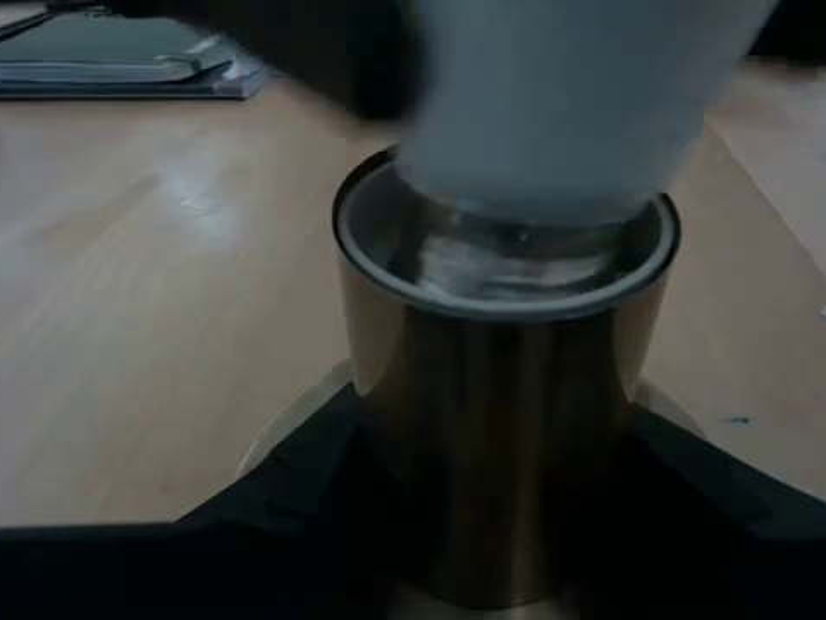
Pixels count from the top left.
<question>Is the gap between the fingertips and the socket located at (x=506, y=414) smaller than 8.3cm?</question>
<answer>Yes</answer>
